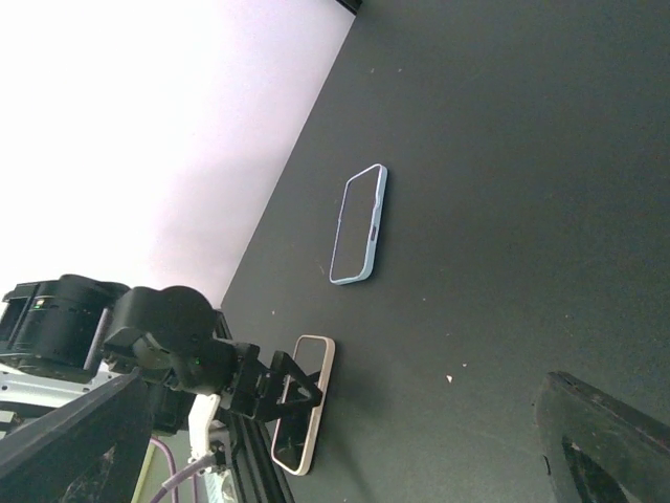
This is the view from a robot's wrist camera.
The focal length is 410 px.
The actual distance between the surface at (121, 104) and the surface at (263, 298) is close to 43.7cm.
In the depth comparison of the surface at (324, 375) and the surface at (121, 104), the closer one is the surface at (324, 375).
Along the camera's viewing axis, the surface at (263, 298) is 70.5cm out.
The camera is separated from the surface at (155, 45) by 72.9cm.
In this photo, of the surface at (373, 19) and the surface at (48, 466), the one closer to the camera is the surface at (48, 466).
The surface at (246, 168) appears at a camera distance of 84.5cm.
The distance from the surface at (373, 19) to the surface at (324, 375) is 61.6cm.
